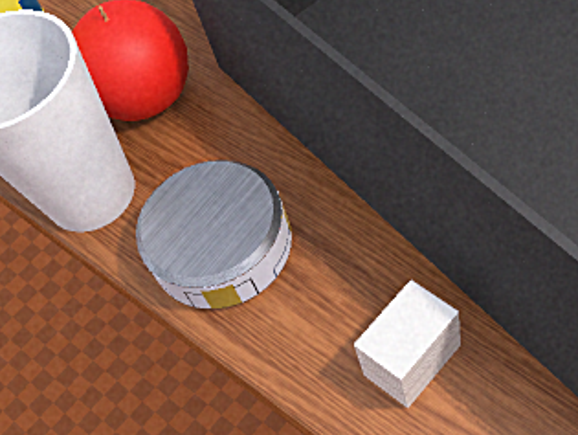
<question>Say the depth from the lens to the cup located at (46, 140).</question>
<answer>Approximately 44.0 centimeters</answer>
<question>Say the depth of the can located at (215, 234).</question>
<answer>Approximately 45.8 centimeters</answer>
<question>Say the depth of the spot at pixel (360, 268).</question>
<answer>Approximately 46.7 centimeters</answer>
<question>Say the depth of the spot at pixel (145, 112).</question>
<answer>Approximately 53.4 centimeters</answer>
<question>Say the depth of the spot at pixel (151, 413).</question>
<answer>Approximately 139.8 centimeters</answer>
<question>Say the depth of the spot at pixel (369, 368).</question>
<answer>Approximately 41.0 centimeters</answer>
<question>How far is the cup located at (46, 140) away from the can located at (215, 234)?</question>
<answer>Approximately 10.0 centimeters</answer>
